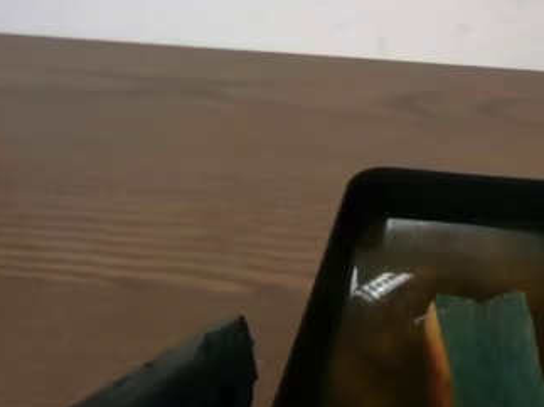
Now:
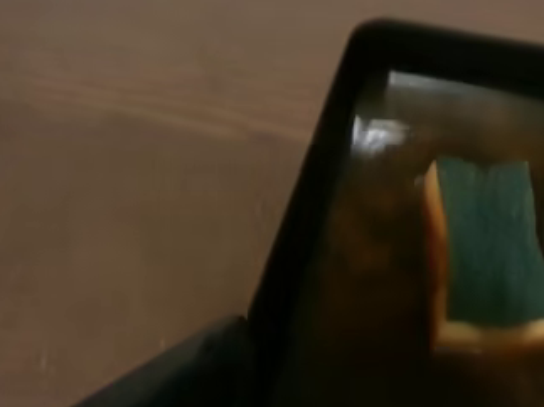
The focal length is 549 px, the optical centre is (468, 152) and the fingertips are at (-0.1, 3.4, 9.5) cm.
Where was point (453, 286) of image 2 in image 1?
out of view
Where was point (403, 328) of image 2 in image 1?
out of view
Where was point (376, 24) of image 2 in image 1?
[371, 174]
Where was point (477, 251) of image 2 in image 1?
[481, 388]
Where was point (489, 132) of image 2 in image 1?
[485, 267]
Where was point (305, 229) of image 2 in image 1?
[307, 379]
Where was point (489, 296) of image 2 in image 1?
out of view
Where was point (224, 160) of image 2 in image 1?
[228, 315]
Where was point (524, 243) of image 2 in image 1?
[528, 375]
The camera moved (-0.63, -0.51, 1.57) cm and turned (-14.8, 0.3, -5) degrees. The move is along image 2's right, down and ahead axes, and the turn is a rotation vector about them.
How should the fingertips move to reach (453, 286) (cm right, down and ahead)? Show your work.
In image 1: out of view, so can't triangulate
Estimated depth ≈ 22.8 cm
Right of the camera = (x - centre x) · depth / focal length = (453 - 468) · 22.8 / 549 = -0.6 cm
Down from the camera = (y - centre y) · depth / focal length = (286 - 152) · 22.8 / 549 = 5.6 cm
From the fingertips = (right, down, depth) - fingertips = (-0.6, 5.6, 22.8) - (-0.1, 3.4, 9.5) = (-0.5, 2.2, 13.3) cm
Between the fingers? no
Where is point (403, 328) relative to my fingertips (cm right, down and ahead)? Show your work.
In image 1: out of view, so can't triangulate
Estimated depth ≈ 24.3 cm
Right of the camera = (x - centre x) · depth / focal length = (403 - 468) · 24.3 / 549 = -2.9 cm
Down from the camera = (y - centre y) · depth / focal length = (328 - 152) · 24.3 / 549 = 7.8 cm
From the fingertips = (right, down, depth) - fingertips = (-2.9, 7.8, 24.3) - (-0.1, 3.4, 9.5) = (-2.8, 4.4, 14.8) cm
Between the fingers? no
